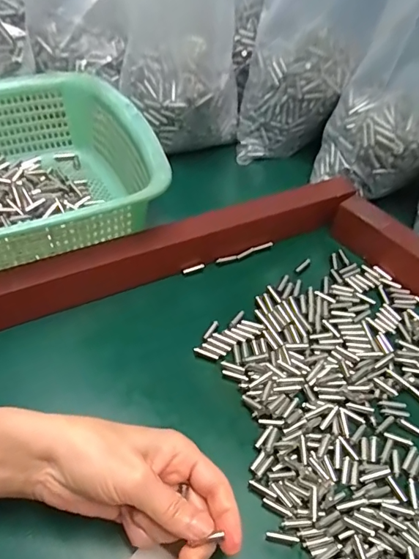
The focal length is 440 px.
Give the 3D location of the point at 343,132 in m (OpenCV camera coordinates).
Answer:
(0.134, -0.140, 0.490)

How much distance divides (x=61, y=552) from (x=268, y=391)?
18.1 centimetres

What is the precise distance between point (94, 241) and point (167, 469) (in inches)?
8.47

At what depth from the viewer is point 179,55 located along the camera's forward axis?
541mm

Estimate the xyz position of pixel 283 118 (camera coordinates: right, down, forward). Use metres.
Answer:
(0.080, -0.168, 0.537)

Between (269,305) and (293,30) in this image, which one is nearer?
(269,305)

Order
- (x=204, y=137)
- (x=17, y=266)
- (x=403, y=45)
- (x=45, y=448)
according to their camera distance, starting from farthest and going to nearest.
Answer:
(x=204, y=137) → (x=403, y=45) → (x=17, y=266) → (x=45, y=448)

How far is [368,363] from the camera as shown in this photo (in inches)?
14.02

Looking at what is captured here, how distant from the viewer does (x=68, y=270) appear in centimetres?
36.5

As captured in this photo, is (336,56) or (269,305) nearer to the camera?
(269,305)

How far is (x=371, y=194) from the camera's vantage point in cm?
50.4

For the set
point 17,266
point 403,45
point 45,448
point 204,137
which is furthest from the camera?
point 204,137

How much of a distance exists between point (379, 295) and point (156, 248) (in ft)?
0.68

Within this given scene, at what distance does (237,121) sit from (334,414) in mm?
380

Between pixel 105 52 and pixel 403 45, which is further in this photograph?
pixel 105 52

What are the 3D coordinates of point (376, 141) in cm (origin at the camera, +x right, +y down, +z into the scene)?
(15.9, -12.5, 46.6)

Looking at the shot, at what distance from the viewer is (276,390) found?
1.088 feet

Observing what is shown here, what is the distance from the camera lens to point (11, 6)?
61.1 cm

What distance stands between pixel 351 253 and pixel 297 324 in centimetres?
11.3

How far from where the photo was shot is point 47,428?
0.743ft

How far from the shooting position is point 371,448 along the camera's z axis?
0.30 metres

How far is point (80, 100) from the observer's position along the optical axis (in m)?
0.50

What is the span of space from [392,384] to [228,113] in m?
0.35
